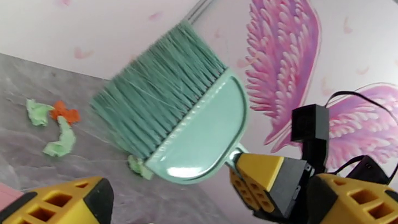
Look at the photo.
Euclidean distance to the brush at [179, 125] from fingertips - 3.6 in
